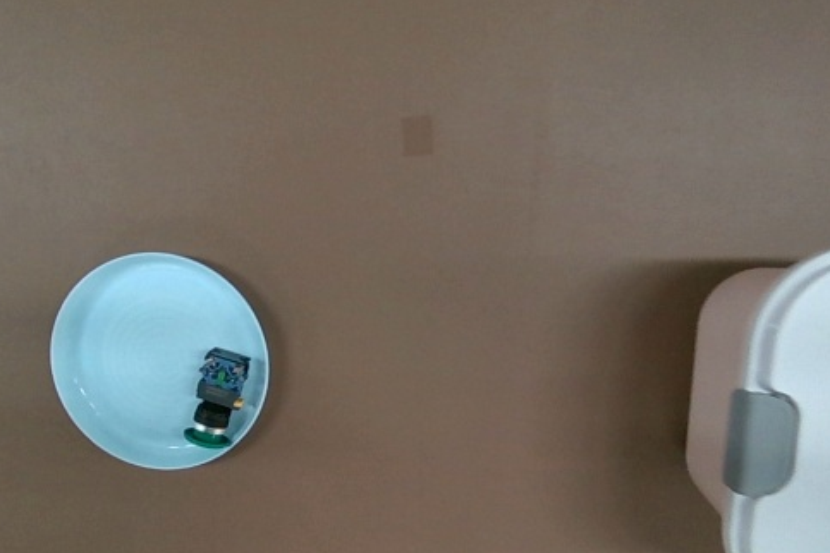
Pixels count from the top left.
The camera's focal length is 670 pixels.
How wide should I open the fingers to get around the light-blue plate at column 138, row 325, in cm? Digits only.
18.5
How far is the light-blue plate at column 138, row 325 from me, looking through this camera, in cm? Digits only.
56.4
